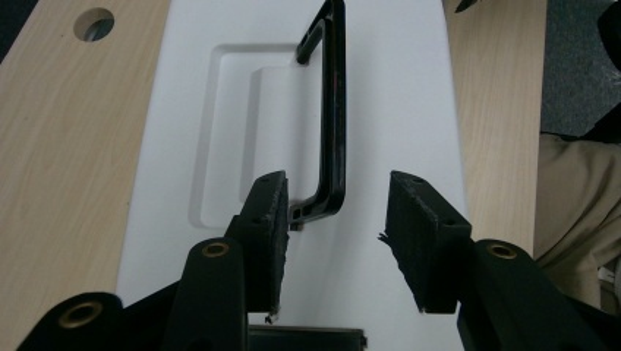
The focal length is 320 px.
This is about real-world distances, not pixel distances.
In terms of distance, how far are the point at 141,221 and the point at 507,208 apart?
1.012ft

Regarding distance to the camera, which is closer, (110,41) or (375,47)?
(375,47)

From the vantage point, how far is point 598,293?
13.79 inches

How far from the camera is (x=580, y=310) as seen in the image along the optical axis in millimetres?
59

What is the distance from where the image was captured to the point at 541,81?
13.26 inches

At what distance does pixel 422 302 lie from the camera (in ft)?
0.264

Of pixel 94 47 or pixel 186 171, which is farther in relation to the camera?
pixel 94 47

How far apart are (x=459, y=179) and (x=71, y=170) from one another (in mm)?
368

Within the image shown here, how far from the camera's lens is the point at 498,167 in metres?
0.314

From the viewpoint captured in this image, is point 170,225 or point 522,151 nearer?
point 170,225

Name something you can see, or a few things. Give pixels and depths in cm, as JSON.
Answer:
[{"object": "handle", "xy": [336, 110], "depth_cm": 12.2}]

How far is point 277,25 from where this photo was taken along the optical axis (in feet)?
0.637

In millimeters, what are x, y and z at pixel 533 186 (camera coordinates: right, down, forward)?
(217, 10, 307)

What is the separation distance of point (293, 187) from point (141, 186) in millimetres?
81

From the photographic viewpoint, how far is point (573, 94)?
3.341ft

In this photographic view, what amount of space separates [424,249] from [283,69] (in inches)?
5.56

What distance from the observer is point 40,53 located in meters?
0.375

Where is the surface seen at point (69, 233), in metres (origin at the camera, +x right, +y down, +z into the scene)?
(-0.239, 0.057, 0.312)
